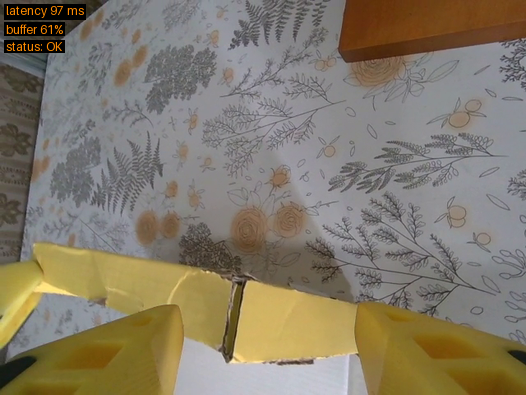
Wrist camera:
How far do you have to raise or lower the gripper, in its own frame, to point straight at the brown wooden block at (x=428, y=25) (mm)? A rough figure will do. up: 86 mm
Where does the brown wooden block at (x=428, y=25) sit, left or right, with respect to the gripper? right
